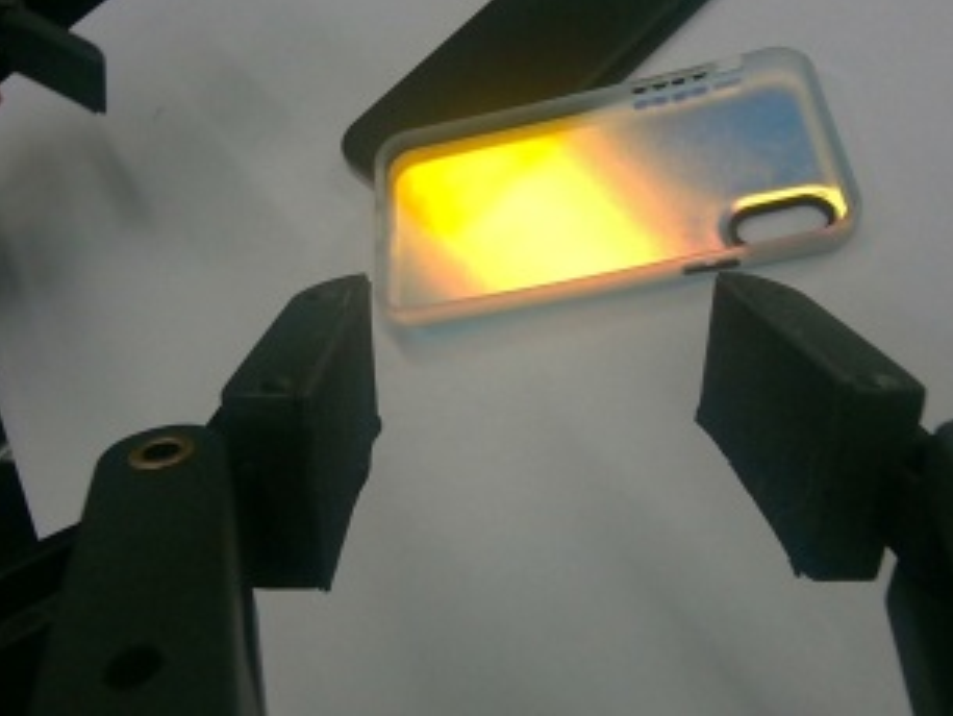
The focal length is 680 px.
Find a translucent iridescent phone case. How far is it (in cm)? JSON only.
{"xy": [670, 176], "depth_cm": 22.4}
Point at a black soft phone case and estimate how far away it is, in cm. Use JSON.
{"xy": [570, 26], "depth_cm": 26.1}
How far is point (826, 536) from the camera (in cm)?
8.1
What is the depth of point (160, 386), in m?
0.257
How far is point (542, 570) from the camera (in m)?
0.178
